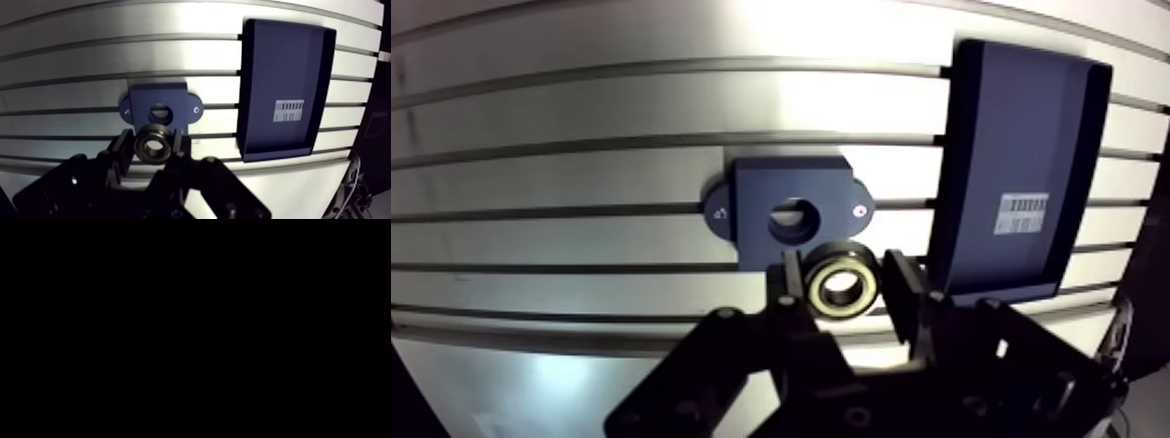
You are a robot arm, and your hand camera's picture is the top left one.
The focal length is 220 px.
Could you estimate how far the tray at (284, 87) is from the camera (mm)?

306 millimeters

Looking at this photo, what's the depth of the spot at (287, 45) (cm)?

27.8 centimeters

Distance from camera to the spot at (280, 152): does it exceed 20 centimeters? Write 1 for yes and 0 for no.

1

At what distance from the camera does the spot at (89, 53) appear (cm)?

27.2 centimeters

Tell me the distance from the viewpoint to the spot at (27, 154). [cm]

34.0 centimeters

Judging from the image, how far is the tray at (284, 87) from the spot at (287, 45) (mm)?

62 millimeters

